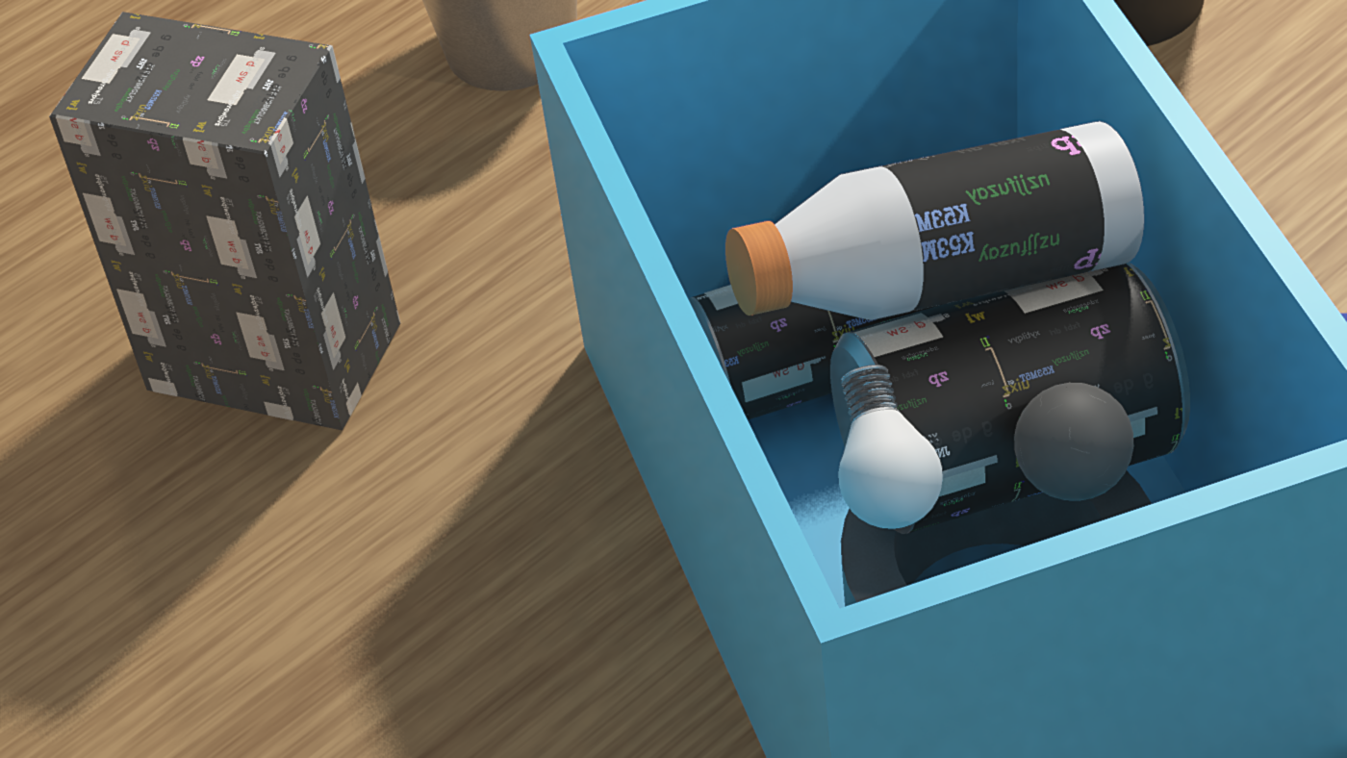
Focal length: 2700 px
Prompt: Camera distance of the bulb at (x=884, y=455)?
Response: 88.8 centimeters

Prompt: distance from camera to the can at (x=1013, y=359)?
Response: 92.8 centimeters

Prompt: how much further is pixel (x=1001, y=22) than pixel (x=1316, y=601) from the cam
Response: 18.4 centimeters

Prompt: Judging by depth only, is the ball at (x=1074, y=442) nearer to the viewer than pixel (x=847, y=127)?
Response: yes

